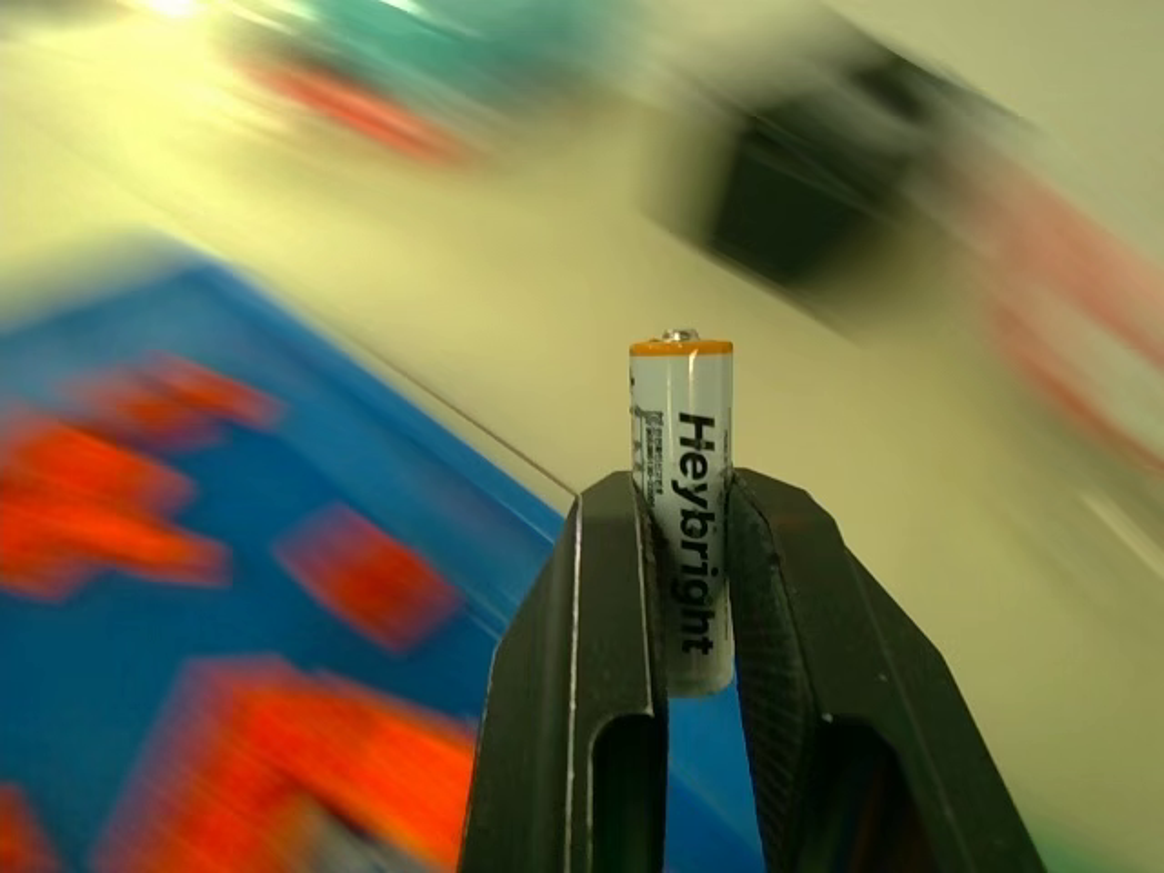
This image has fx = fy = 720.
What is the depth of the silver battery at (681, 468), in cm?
9.2
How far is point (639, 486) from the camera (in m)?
0.09
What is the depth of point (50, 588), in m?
0.22
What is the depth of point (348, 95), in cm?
43.3
